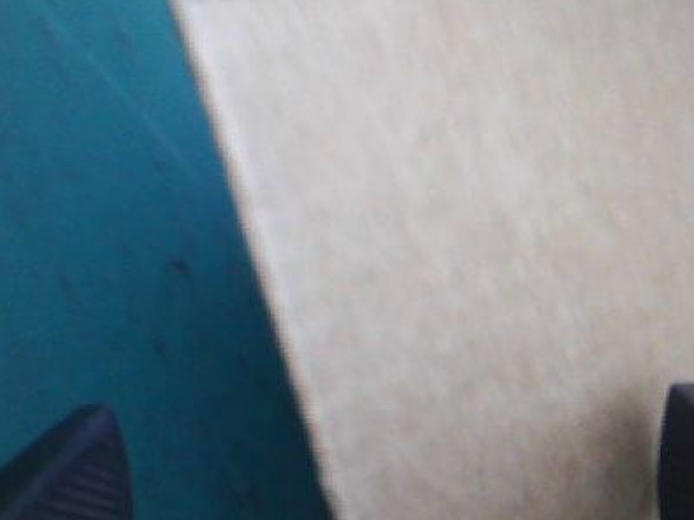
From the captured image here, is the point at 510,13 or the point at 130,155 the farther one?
the point at 130,155

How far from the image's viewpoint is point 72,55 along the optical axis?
0.21 metres

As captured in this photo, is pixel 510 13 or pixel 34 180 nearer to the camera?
pixel 510 13

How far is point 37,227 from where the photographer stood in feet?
0.70

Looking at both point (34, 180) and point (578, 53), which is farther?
point (34, 180)

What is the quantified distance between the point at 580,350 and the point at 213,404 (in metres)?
0.12

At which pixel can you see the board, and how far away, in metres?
[513, 294], 0.110 metres

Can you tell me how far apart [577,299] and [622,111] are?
1.16 inches

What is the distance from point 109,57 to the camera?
8.15 inches

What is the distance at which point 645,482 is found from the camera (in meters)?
0.12

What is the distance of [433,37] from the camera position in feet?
0.34

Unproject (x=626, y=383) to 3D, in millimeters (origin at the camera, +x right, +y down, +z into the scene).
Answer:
(40, 18, 123)

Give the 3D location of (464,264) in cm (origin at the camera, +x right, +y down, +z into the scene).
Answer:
(1.4, 0.1, 10.5)

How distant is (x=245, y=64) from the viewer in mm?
87

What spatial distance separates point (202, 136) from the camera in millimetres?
208

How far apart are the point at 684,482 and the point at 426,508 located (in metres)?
0.04

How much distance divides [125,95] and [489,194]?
12.7 cm

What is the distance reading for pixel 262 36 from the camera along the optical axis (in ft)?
0.29
